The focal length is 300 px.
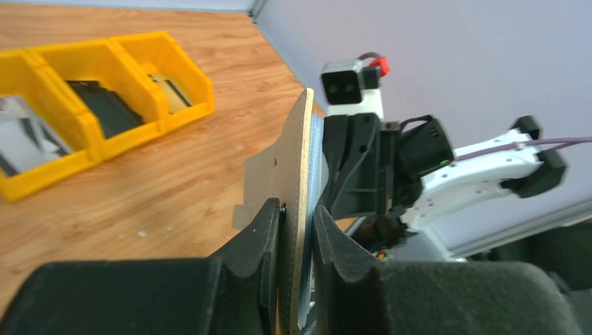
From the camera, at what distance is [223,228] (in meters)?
0.54

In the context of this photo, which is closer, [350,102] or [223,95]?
[350,102]

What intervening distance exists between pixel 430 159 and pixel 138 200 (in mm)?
438

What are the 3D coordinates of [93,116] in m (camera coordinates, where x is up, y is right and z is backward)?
(0.077, -0.297, -0.426)

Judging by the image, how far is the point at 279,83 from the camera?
875mm

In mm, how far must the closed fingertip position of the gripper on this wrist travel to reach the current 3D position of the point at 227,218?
438

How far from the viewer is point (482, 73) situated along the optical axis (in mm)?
730

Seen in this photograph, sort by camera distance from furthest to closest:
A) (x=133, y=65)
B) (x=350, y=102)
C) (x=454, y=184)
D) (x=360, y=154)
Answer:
(x=133, y=65)
(x=454, y=184)
(x=350, y=102)
(x=360, y=154)

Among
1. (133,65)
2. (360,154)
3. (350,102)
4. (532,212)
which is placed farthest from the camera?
(532,212)

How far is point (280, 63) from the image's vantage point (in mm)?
931

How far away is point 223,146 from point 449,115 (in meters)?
0.59

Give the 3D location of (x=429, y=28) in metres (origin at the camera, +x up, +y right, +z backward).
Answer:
(0.360, 0.325, -0.756)

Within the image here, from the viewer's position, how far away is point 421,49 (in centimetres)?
78.5

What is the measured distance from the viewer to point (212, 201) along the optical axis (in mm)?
558

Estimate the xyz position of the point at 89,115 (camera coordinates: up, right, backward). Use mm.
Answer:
(78, -301, -423)

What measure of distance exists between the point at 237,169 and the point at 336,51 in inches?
20.63

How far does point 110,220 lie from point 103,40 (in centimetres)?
30.4

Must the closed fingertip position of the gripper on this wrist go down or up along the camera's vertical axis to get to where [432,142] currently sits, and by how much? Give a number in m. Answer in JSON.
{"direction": "up", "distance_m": 0.051}

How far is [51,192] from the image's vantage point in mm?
419

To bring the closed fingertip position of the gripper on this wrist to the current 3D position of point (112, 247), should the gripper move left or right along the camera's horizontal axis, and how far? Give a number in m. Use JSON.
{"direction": "left", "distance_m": 0.270}

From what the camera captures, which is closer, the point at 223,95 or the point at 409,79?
the point at 223,95

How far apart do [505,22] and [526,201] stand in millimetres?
442

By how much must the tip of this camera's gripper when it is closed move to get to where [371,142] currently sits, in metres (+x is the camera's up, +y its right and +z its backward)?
(0.045, 0.067, -0.134)

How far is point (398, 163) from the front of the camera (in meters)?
0.37

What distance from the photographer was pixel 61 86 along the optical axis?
0.42 meters

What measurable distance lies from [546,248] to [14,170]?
2945 mm
